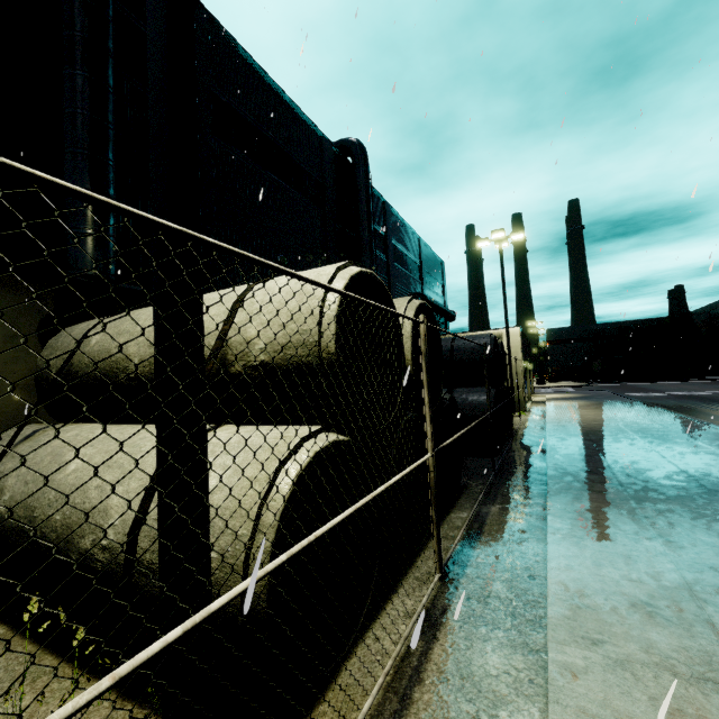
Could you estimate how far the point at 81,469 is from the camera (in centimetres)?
366

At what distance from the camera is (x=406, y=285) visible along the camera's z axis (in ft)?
94.5

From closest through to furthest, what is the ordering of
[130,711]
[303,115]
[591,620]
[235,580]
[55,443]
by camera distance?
[130,711] < [235,580] < [591,620] < [55,443] < [303,115]

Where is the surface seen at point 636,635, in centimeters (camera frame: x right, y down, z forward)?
(229, 228, 297)

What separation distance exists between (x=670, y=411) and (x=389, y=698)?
19.7 metres

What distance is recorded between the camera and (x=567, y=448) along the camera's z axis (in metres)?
10.1

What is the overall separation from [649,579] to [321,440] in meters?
3.75

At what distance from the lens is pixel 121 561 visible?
2.86 m

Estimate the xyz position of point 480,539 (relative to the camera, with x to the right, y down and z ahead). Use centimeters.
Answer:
(174, 259, 517)

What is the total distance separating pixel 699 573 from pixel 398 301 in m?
4.76

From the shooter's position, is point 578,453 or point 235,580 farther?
point 578,453

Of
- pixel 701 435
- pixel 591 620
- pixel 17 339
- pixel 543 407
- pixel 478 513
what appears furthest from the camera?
pixel 543 407

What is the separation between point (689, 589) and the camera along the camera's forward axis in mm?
3531

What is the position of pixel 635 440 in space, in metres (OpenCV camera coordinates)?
(8.16, 2.41, 10.63)

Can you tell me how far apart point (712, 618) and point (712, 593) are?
0.46 metres

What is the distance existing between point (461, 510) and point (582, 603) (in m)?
2.97

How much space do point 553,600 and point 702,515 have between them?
141 inches

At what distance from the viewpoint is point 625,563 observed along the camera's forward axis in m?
4.06

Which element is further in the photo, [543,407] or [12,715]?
[543,407]

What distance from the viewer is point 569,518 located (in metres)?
5.37

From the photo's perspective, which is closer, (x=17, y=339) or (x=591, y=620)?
(x=591, y=620)

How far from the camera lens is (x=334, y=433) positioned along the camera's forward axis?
3395mm

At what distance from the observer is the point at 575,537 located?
15.6 ft
